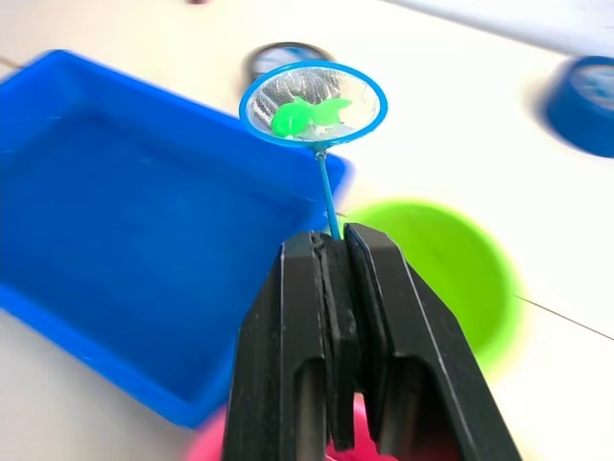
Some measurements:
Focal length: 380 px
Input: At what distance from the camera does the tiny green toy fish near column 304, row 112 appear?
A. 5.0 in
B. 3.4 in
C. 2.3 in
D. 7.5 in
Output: D. 7.5 in
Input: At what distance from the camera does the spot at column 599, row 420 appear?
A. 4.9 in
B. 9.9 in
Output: B. 9.9 in
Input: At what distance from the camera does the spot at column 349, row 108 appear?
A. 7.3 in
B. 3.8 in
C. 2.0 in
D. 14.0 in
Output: A. 7.3 in
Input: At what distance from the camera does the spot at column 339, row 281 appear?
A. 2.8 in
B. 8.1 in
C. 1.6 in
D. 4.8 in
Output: A. 2.8 in
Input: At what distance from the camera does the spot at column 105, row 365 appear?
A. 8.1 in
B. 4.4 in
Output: A. 8.1 in
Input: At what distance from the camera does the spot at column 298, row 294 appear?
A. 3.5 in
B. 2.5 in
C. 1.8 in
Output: B. 2.5 in
